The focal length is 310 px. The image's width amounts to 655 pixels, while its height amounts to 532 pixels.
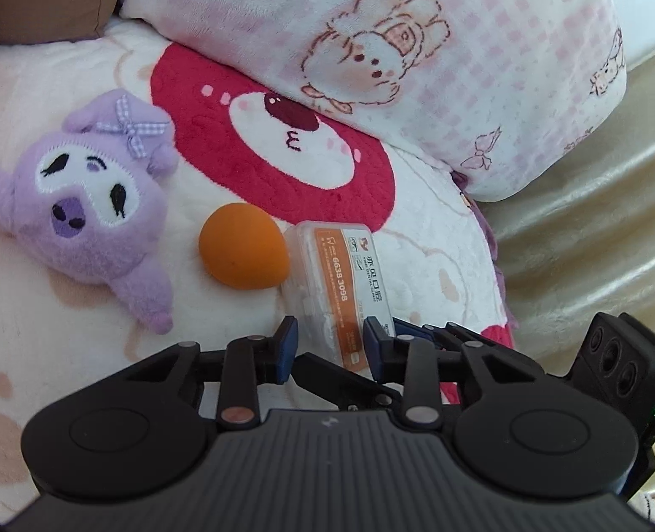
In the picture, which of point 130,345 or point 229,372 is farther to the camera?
point 130,345

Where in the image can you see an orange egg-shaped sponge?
[243,252]

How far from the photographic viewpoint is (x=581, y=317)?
48.0 cm

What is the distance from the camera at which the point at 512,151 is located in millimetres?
356

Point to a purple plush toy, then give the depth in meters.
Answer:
[89,210], 0.093 meters

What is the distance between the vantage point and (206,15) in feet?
0.485

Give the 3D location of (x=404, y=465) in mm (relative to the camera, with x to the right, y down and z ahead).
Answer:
(14, 37, 48)

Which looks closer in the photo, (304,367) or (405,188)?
(304,367)

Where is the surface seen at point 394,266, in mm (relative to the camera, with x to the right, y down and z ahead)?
(53, 0, 248)

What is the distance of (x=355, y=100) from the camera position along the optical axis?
9.73 inches

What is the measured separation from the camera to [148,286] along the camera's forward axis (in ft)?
0.374

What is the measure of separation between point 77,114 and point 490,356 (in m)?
0.193

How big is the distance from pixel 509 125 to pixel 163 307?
1.308 ft

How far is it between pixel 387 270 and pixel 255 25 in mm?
206

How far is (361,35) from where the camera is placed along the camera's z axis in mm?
186

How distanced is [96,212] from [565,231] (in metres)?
0.774

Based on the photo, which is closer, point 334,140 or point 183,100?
point 183,100

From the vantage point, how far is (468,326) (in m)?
0.292

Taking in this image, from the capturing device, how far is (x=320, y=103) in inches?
9.41

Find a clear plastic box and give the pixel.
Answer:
(338, 281)
